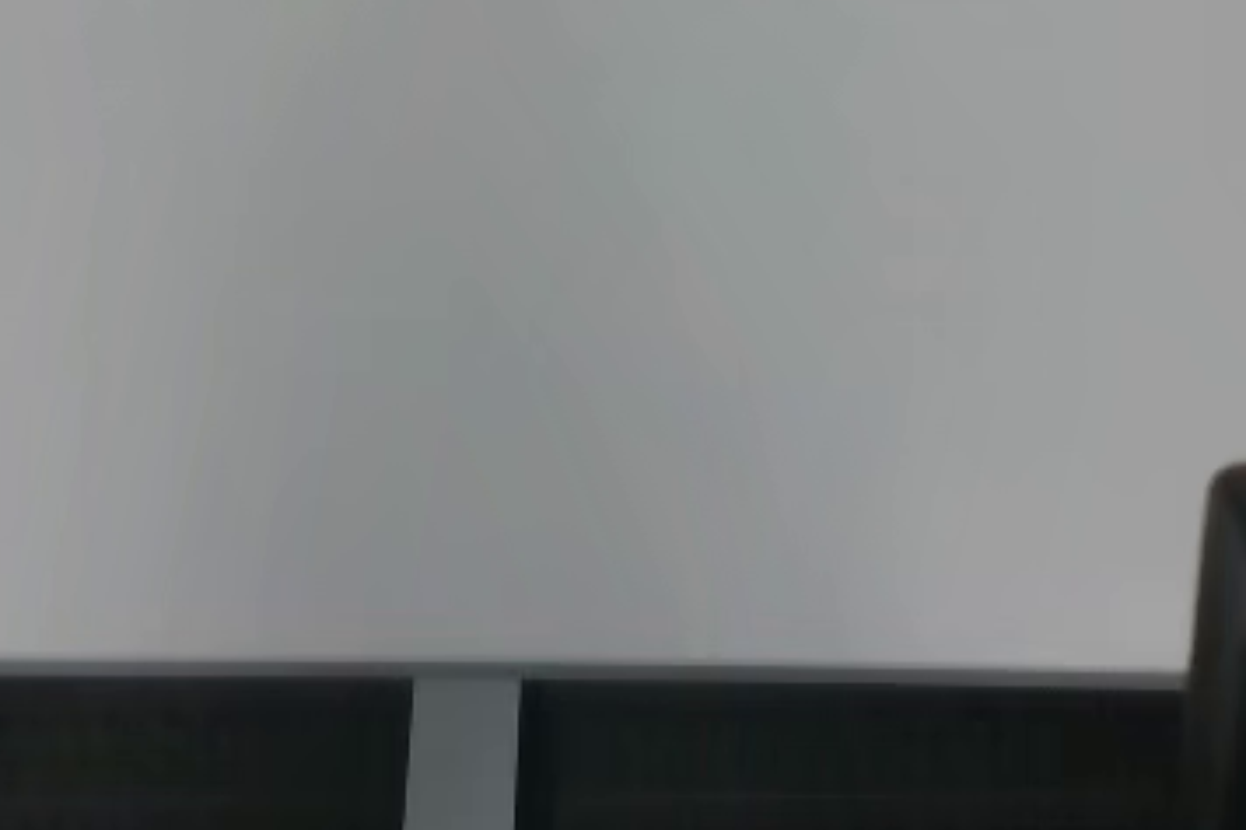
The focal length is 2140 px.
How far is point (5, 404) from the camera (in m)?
0.497
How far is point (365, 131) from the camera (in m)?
0.524
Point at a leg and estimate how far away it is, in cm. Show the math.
Location: (463, 803)
Opposite edges: (407, 808), (515, 814)
Span in the image = sqrt((515 - 407)^2 + (814 - 808)^2) = 108 px
Real span: about 6.9 cm
Depth = focal length * real span / span in the image = 2140 * 6.9 / 108 = 136.7 cm
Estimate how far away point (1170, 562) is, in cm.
47.5
